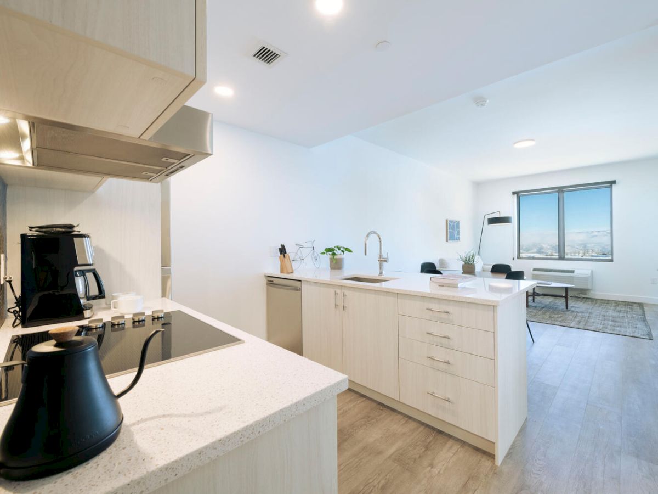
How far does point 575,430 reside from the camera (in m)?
1.87

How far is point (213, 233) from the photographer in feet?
8.99

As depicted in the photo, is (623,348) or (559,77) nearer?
(559,77)

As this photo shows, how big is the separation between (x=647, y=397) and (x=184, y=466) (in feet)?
10.8

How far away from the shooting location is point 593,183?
19.7 feet

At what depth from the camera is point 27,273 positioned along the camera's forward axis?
1.20 metres

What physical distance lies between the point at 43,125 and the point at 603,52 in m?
3.51

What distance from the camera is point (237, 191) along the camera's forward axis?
2.89 meters

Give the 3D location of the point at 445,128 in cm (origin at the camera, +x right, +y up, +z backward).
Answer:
(152, 154, -380)

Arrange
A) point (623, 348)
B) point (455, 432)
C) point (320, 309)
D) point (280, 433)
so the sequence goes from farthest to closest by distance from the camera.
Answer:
point (623, 348)
point (320, 309)
point (455, 432)
point (280, 433)

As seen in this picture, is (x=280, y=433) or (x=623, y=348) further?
(x=623, y=348)

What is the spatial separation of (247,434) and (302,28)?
187 cm

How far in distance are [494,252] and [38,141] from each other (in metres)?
8.28

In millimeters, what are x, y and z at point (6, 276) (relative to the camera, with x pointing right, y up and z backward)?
(-1454, -132, -1318)

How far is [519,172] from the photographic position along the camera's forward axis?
21.0ft

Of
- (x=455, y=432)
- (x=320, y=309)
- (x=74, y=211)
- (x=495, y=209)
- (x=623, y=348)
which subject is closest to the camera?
(x=74, y=211)

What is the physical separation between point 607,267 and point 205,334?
25.6ft

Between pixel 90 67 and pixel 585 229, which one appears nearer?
pixel 90 67

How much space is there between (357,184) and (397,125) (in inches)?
36.0

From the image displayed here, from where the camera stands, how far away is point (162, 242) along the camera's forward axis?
1848 mm

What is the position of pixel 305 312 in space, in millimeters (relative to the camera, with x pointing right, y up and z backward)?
(-217, -595, -2654)

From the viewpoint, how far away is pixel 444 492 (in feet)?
4.65

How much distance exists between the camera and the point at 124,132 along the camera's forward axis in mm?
787
